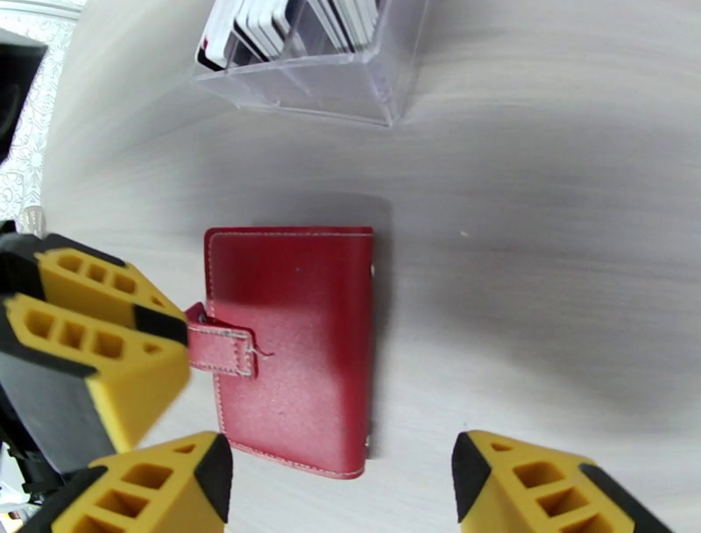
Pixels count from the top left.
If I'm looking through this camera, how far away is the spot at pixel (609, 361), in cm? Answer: 9.9 centimeters
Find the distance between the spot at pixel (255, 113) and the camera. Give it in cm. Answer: 17.0 centimeters
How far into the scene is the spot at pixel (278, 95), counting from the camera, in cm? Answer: 14.1 centimeters
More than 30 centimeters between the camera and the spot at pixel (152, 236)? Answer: no
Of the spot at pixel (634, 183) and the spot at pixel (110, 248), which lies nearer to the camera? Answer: the spot at pixel (634, 183)
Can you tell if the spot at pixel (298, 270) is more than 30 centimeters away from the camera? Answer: no
